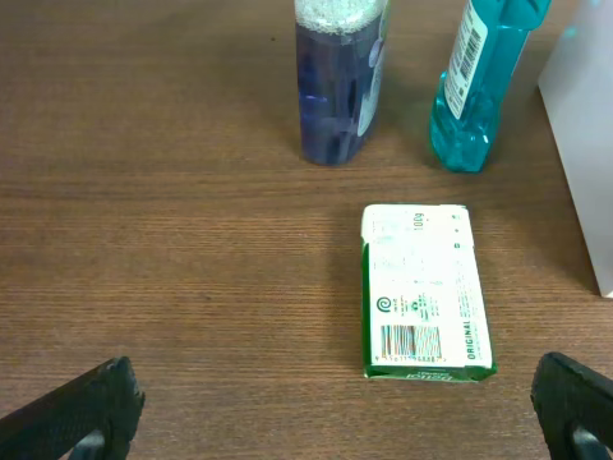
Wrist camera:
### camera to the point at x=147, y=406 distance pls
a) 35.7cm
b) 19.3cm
b) 19.3cm

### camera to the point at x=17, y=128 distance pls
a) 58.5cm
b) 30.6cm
b) 30.6cm

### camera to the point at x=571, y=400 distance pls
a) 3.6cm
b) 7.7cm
b) 7.7cm

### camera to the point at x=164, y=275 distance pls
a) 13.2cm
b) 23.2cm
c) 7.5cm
b) 23.2cm

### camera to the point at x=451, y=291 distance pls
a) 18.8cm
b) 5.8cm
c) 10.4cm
a) 18.8cm

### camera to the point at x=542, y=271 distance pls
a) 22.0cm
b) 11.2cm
a) 22.0cm

